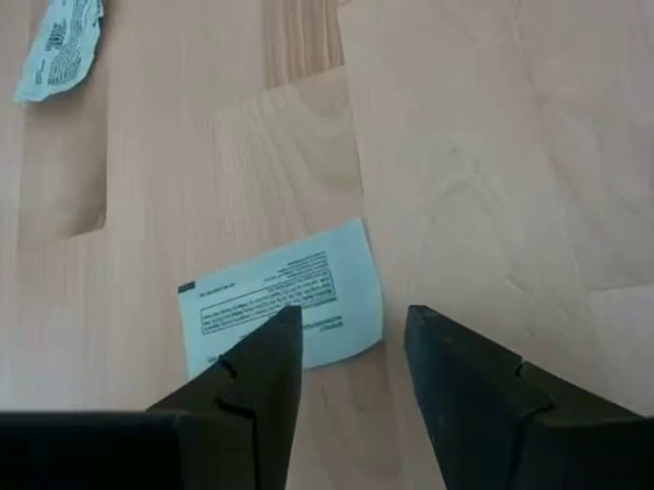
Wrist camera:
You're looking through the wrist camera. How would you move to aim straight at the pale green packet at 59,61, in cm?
left 11.5, then up 6.4
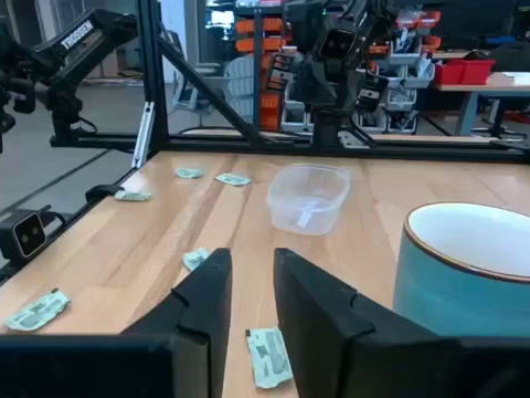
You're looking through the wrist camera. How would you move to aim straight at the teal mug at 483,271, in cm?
right 13.3, then down 4.6
